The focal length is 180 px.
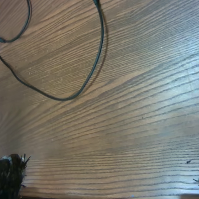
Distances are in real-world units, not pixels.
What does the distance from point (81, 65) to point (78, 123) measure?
0.349 feet

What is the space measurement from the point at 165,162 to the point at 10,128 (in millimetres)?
378

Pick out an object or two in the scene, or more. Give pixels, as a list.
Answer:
- cable (84, 86)

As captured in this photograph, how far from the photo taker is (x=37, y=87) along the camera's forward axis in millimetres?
395

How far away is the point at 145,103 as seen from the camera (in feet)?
0.86

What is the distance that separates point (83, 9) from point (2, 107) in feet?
1.06

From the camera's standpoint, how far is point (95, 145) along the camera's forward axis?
31.9 cm

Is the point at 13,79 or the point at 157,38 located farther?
the point at 13,79

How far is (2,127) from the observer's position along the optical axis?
480 mm

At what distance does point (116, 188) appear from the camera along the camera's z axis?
300 mm

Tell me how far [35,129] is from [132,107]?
24.0 centimetres

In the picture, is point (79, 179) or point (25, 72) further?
point (25, 72)

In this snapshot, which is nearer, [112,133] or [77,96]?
[112,133]

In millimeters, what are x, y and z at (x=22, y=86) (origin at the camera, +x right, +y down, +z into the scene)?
(-175, -30, 425)

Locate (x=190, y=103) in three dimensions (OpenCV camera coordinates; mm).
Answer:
(120, 5, 226)

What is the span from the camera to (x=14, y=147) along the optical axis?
0.46 meters

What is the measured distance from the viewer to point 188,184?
9.20 inches

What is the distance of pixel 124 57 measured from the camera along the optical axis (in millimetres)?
276
